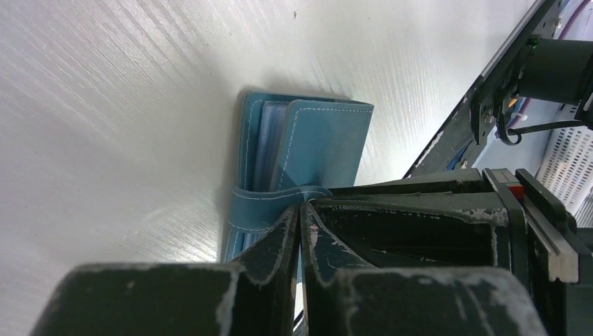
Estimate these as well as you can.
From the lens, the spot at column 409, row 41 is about 195mm away.
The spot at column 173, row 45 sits 103mm from the camera.
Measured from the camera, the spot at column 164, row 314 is 30mm away.
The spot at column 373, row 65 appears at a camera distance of 180mm.
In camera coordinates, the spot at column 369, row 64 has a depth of 177mm.
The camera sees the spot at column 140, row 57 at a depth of 98mm.
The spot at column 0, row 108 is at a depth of 80mm.
